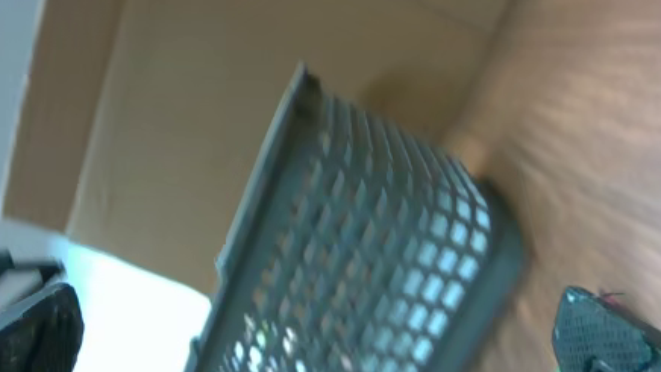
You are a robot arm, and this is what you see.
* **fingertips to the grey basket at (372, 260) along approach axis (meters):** 0.308
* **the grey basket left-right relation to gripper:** right
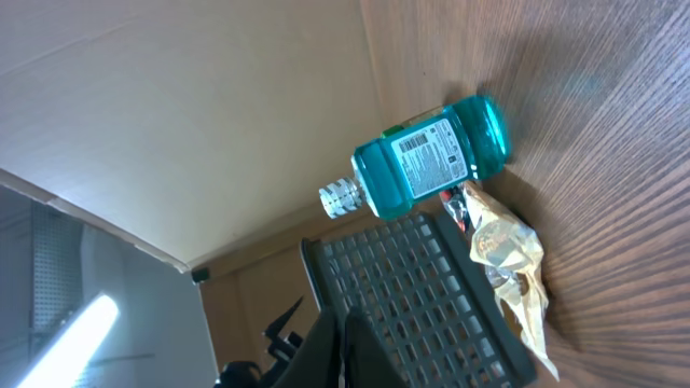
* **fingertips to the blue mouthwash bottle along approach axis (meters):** 0.233
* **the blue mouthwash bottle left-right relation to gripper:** right
